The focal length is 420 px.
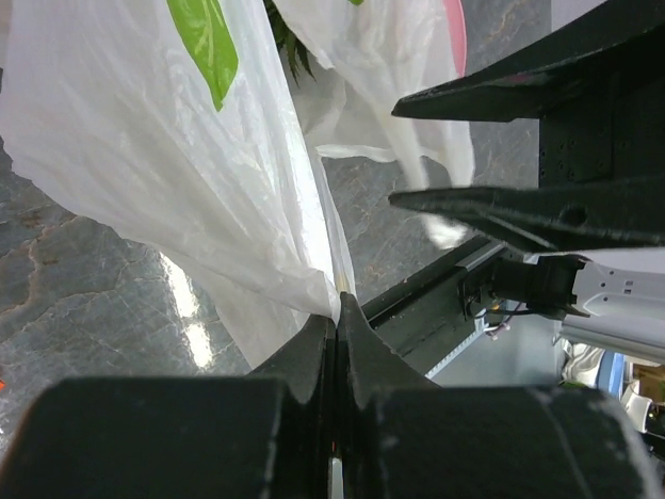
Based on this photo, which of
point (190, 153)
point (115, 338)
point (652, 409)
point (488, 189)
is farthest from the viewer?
point (652, 409)

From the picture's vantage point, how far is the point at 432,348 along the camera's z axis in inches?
23.09

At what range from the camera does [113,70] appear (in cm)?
12.8

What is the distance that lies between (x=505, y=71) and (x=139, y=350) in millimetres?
305

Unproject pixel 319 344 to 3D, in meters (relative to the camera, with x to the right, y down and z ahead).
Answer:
(-0.003, 0.022, 0.097)

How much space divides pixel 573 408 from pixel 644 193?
135 mm

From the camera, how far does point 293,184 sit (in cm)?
13.1

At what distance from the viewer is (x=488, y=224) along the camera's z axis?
0.666ft

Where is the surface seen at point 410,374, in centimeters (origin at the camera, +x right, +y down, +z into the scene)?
(1.5, 2.4, 8.0)

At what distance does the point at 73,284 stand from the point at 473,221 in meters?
0.261

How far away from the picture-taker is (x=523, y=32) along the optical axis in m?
0.658

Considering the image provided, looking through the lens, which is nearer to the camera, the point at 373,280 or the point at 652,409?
the point at 373,280

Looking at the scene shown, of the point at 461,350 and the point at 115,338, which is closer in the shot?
the point at 115,338

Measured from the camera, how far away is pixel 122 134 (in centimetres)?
13.0

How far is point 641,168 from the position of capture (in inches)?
6.10

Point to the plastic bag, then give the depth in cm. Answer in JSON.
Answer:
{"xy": [176, 173], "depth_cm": 12.8}

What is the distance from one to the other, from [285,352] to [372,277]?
39.9 centimetres

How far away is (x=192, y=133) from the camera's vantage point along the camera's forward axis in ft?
0.416
